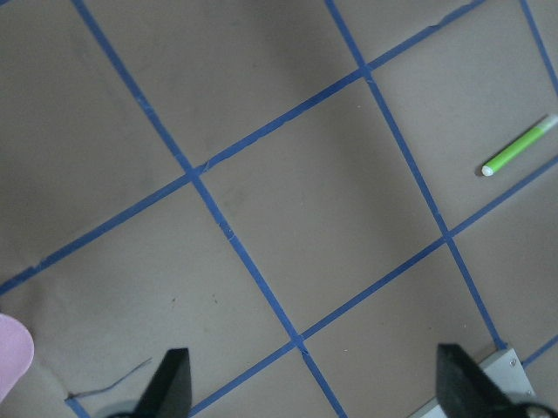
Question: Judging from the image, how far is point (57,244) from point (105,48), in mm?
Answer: Approximately 217 mm.

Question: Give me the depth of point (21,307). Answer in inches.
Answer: About 17.7 in from the camera.

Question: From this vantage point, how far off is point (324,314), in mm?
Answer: The depth is 502 mm.

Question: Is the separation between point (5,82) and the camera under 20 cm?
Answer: No.

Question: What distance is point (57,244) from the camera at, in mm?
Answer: Looks like 445 mm.

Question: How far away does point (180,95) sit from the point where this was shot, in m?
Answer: Its depth is about 0.439 m.

